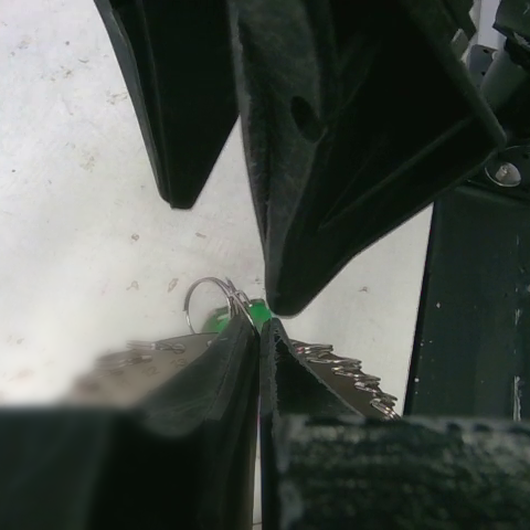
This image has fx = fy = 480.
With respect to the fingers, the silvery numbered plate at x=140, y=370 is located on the left.
